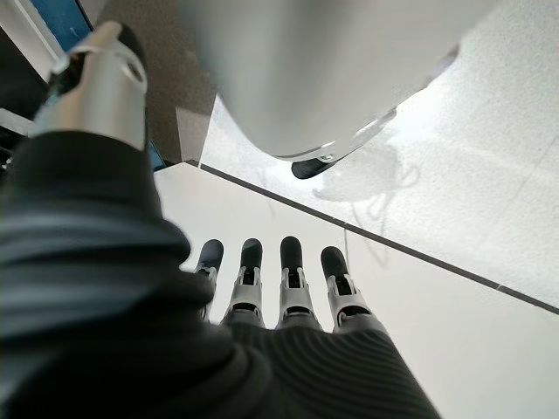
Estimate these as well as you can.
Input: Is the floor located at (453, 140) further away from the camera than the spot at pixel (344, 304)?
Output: yes
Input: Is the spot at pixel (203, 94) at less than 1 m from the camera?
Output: yes
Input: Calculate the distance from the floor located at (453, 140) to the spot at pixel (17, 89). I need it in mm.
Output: 672 mm
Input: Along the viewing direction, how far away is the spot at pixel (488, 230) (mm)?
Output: 580 mm
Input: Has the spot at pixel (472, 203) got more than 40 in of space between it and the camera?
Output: no
